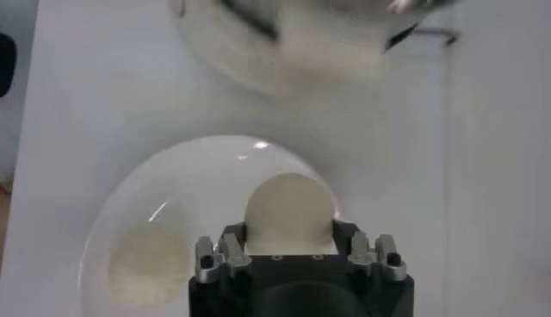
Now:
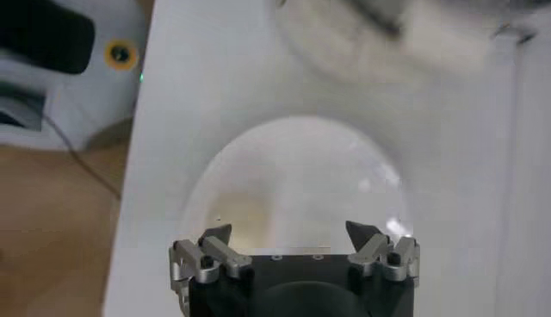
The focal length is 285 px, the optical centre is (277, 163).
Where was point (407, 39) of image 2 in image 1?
[281, 46]
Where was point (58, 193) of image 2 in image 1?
out of view
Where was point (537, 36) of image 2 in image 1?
[460, 38]
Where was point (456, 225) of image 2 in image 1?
[398, 234]
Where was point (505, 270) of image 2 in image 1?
[452, 276]
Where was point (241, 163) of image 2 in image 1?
[149, 190]
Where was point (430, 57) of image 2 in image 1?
[310, 64]
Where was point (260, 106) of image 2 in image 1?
[171, 125]
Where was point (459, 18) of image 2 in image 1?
[337, 21]
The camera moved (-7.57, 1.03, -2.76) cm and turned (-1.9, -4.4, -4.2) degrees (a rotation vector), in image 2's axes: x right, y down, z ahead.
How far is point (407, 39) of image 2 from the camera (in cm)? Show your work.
Same point in image 1: (281, 46)
Lens distortion: small
Corrected for the turn = (281, 46) rotated by (1.9, 4.4, 4.2) degrees = (312, 36)
Parallax in x = 312 - 407 = -95 px
Pixels from centre = 312 - 277 = 35 px
Depth = (focal length × move right - pixels from centre × move ahead) / parallax = (285 × (-7.57) - 35 × (-2.76)) / (-95) = (-2157.45 - (-96.6)) / (-95) = -2060.85 / (-95) = 21.7 cm
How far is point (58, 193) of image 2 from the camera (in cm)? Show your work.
Same point in image 1: out of view, so can't triangulate
Estimated depth ≈ 90.5 cm
